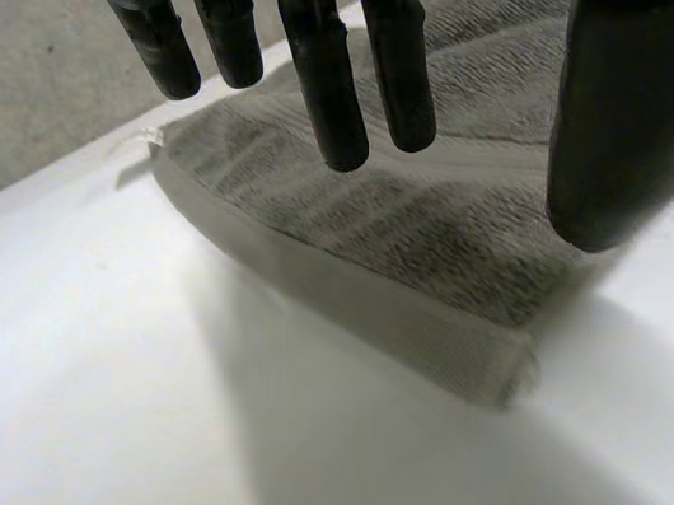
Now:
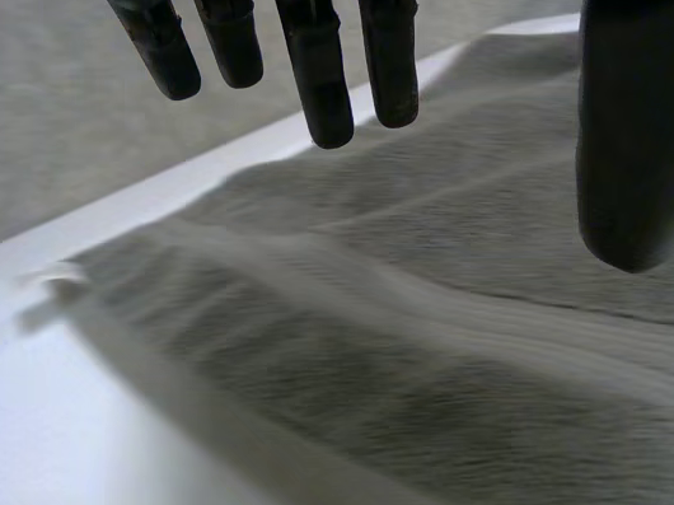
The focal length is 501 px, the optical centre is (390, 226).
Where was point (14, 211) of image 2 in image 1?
[105, 109]
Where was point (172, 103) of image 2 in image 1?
out of view
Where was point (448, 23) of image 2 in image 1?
out of view
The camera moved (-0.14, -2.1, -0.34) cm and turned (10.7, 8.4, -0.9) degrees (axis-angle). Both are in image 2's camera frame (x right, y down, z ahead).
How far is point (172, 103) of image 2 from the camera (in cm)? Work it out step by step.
In image 1: out of view, so can't triangulate
Depth by eye: about 61.3 cm
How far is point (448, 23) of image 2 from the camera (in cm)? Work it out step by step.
In image 1: out of view, so can't triangulate
Depth by eye: about 87.5 cm
